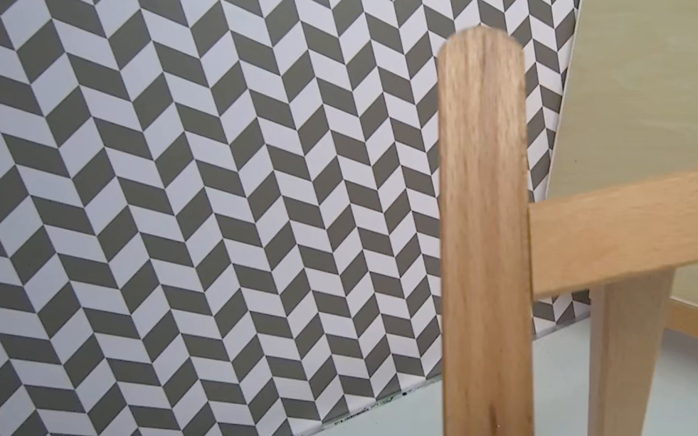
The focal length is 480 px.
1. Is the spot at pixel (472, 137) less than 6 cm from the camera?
no
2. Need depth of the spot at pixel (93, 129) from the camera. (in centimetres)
Somewhere near 38.8 cm.
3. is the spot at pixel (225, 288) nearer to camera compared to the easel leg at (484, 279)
no
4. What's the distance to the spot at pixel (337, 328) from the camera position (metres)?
It's roughly 0.451 m from the lens.
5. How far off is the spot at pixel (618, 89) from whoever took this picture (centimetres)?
About 37.1 cm.
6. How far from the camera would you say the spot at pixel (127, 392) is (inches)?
17.2 in from the camera.
